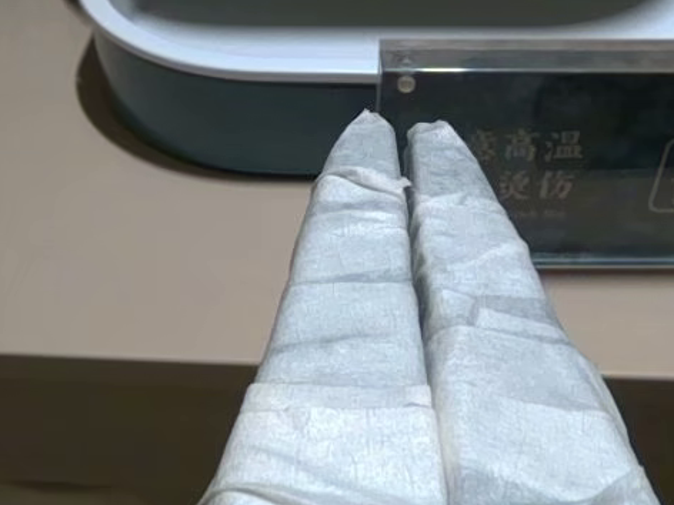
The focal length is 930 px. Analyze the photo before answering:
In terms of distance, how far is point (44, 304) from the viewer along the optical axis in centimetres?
32.1

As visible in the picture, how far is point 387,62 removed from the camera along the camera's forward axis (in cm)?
28.0

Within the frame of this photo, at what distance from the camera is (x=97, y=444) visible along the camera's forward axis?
13.29 inches

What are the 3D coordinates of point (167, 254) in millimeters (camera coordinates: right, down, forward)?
(-62, 0, 340)

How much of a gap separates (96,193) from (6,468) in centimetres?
11.0

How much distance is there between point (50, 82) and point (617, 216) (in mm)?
255

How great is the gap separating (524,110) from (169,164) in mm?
153

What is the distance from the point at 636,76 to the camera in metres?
0.29

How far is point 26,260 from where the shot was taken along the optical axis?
0.34 metres

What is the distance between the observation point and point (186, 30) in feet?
1.47

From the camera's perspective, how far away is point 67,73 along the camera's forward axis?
42.3cm

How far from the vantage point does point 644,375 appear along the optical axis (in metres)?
0.31

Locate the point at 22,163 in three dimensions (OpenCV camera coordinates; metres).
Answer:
(-0.129, -0.037, 0.375)

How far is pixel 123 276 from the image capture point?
33.1 cm

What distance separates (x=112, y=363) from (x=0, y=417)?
5.5cm

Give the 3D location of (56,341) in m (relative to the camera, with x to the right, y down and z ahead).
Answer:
(-0.094, 0.029, 0.310)
